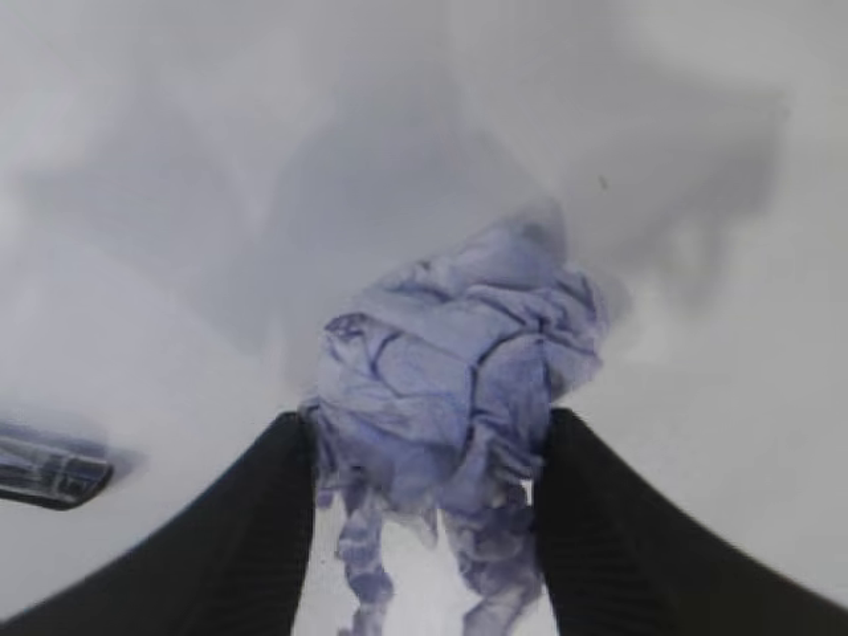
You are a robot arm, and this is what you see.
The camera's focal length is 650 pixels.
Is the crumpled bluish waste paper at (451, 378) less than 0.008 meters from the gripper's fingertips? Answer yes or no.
no

